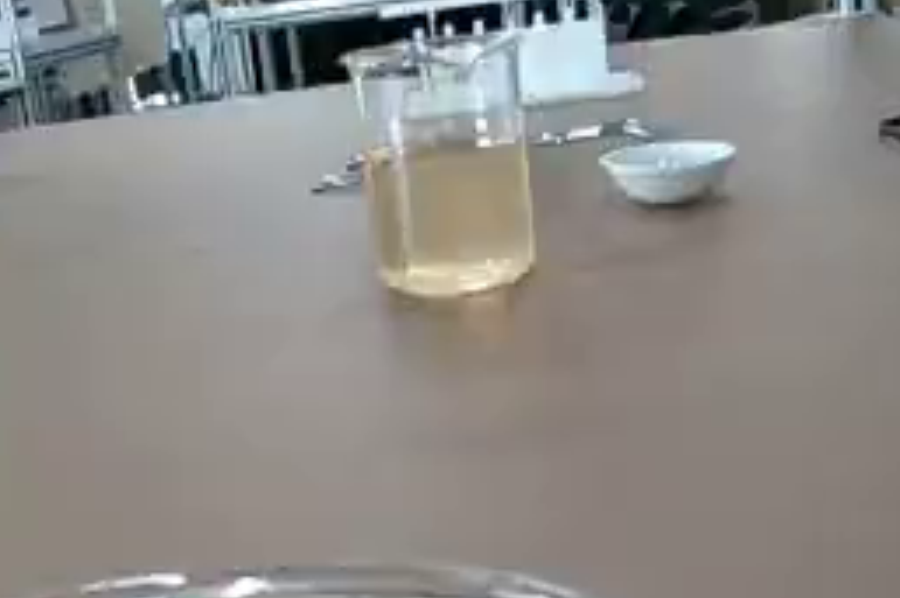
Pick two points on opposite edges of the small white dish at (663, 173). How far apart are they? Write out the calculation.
Actual size: about 5.9 cm
Opposite edges: (607, 173), (726, 173)
Size in pixels = 726 - 607 = 119 px
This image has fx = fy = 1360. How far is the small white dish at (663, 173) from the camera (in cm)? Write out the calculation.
Distance from the camera = focal length * actual size / size in pixels = 1360 * 5.9 / 119 = 67.4 cm
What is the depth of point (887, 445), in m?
0.36
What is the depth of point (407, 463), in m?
0.39
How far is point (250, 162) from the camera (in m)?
1.08
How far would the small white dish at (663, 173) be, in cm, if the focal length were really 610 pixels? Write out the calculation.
Distance from the camera = focal length * actual size / size in pixels = 610 * 5.9 / 119 = 30.2 cm
